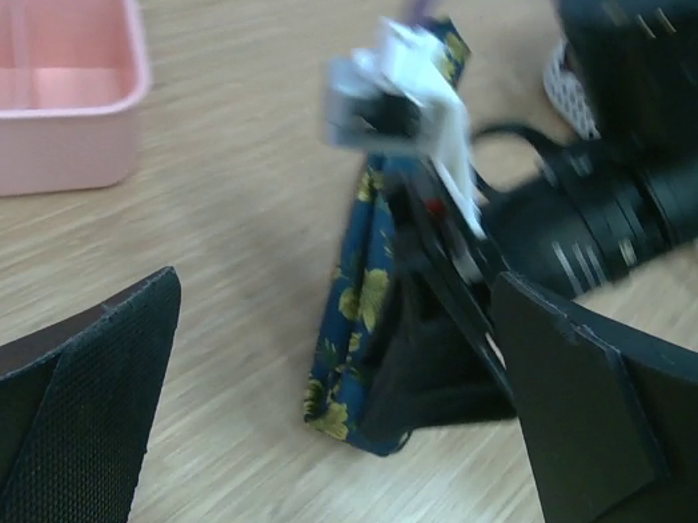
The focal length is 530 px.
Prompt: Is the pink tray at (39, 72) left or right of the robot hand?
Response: Left, no doubt.

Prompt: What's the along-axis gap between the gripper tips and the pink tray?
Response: Still 9.1 inches.

